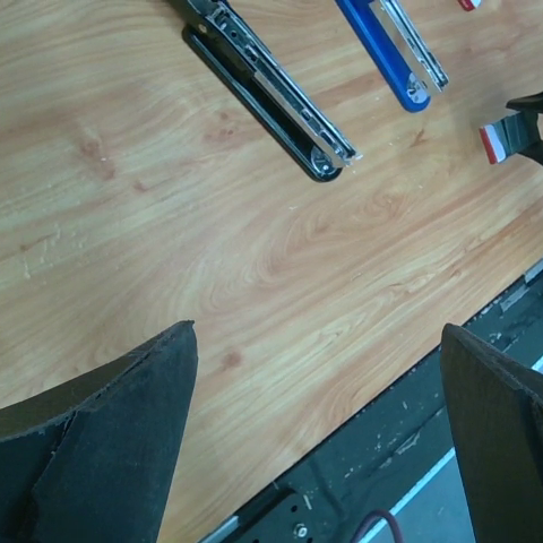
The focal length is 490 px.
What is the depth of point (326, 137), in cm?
36.6
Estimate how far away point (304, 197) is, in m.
0.39
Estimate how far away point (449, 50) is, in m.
0.46
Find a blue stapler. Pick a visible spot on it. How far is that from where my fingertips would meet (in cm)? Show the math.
Where the fingertips would meet: pixel (317, 333), depth: about 14.9 cm
Blue stapler: pixel (407, 65), depth: about 41.6 cm
Ahead = object depth - fingertip depth = 41.6 - 14.9 = 26.7 cm
Right of the fingertips: about 7.4 cm
Down from the fingertips: about -19.8 cm
Total distance = sqrt(ahead^2 + right^2 + down^2) = sqrt(26.7^2 + 7.4^2 + (-19.8)^2) = 34.1 cm
